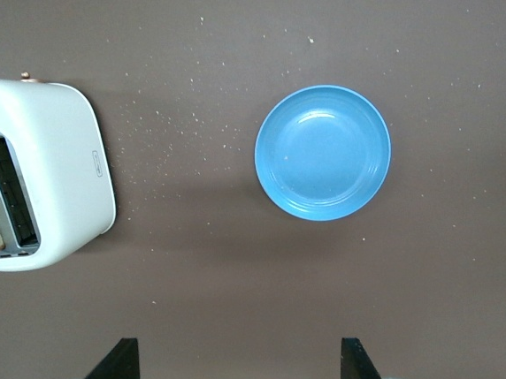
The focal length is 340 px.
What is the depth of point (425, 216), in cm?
54.9
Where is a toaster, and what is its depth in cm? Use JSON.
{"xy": [61, 169], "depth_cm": 40.8}
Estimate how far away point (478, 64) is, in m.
0.48
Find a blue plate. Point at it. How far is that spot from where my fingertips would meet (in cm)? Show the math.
Where the fingertips would meet: pixel (241, 345), depth ≈ 16.4 cm
Blue plate: pixel (322, 153), depth ≈ 51.5 cm
Forward = object depth - fingertip depth = 51.5 - 16.4 = 35.1 cm
Right of the fingertips ≈ 9.9 cm
Down from the fingertips ≈ -15.7 cm
Distance = sqrt(forward^2 + right^2 + down^2) = sqrt(35.1^2 + 9.9^2 + (-15.7)^2) = 39.7 cm
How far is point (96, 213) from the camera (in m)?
0.48
